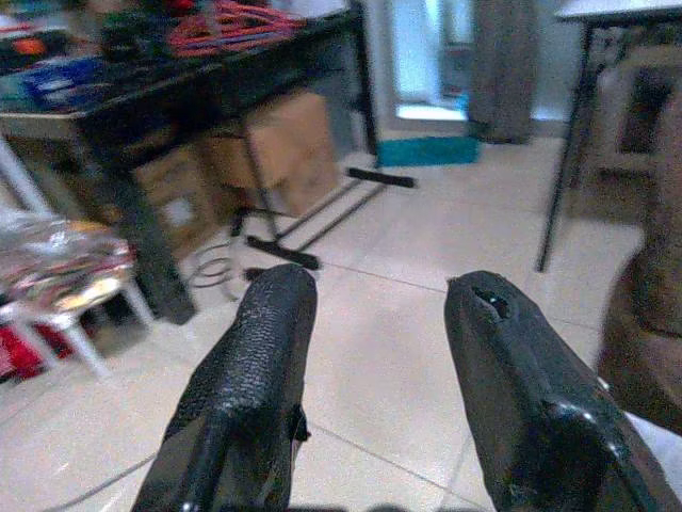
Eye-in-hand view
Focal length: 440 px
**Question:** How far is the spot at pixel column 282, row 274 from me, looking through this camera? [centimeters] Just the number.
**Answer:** 9.3

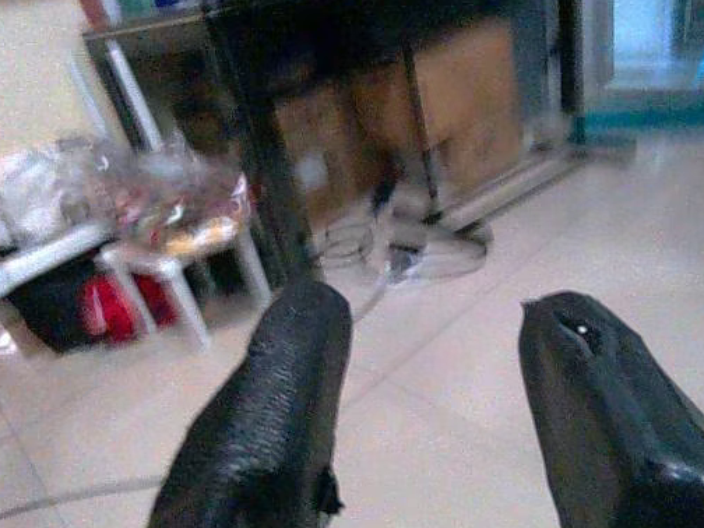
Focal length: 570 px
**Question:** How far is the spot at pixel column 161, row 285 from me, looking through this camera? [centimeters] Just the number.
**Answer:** 140.4

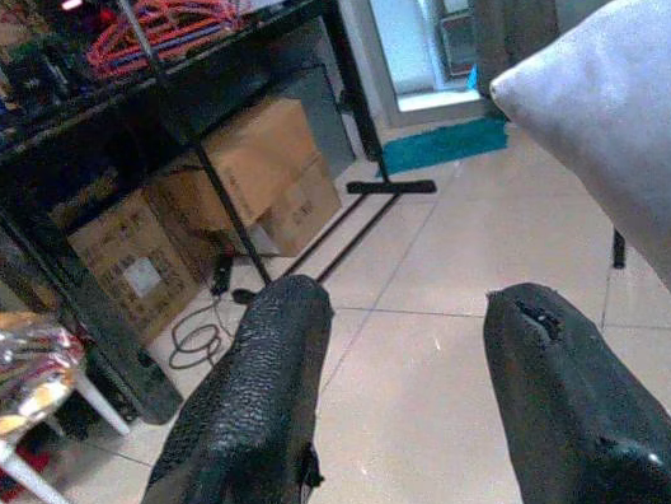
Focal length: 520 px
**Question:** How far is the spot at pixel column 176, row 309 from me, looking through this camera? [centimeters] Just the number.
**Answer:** 159.4

